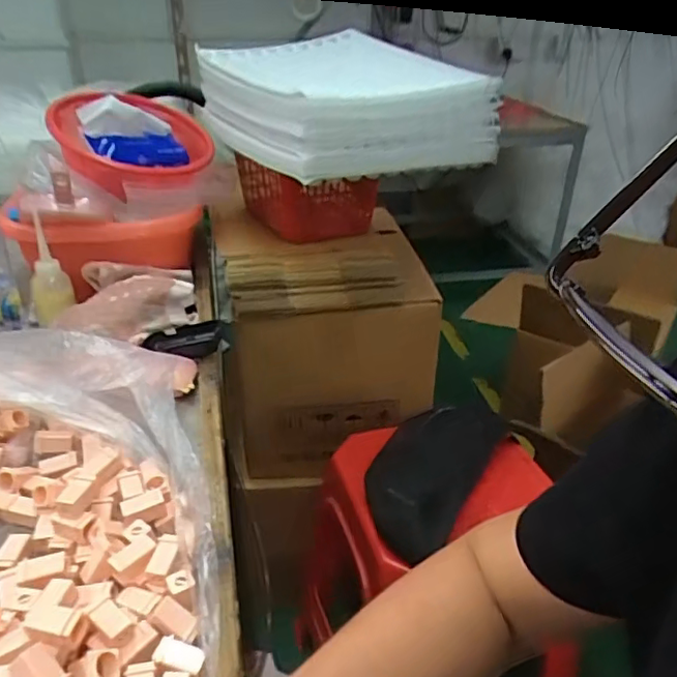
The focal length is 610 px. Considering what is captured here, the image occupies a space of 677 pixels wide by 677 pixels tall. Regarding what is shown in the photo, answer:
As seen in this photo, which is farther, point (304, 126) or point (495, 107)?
point (495, 107)

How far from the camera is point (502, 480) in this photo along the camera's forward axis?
80.6 centimetres

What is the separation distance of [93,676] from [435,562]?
24.2 centimetres

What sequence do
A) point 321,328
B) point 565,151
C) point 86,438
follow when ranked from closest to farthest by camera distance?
point 86,438 → point 321,328 → point 565,151

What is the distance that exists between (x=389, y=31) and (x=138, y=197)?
1.43 meters

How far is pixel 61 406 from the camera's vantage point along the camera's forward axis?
0.59 metres

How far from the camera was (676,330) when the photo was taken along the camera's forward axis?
1643 mm

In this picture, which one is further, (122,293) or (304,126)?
(122,293)

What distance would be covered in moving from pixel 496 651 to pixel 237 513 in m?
0.75

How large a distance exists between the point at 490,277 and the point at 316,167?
153.1 cm

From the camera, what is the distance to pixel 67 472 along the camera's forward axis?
59.0cm

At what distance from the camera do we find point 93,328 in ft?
2.49

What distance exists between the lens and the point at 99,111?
83.5 cm

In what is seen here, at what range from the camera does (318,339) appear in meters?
0.91

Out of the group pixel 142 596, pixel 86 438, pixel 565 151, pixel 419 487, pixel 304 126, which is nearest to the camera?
pixel 142 596

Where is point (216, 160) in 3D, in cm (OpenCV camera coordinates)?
(-17.6, -25.7, 88.7)

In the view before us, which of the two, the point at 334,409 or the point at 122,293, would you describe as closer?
the point at 122,293

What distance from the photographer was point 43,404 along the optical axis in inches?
23.06

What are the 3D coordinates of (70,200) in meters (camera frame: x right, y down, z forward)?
(-0.344, -0.178, 0.786)

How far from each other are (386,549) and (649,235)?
2258 millimetres

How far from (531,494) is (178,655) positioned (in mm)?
501

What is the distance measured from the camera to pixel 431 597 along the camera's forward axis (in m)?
0.36

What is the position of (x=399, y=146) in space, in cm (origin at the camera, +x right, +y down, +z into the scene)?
(7.7, -24.5, 77.9)
